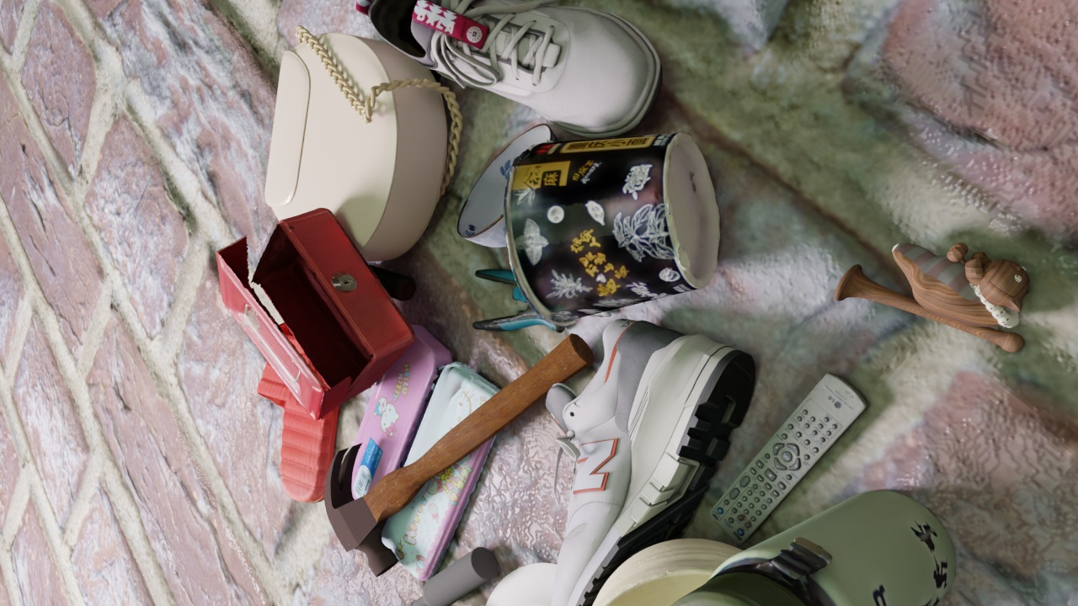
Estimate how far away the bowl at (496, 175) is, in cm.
62.9
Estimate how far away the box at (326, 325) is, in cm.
70.9
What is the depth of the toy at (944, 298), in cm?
44.4
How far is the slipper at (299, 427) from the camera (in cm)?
84.1
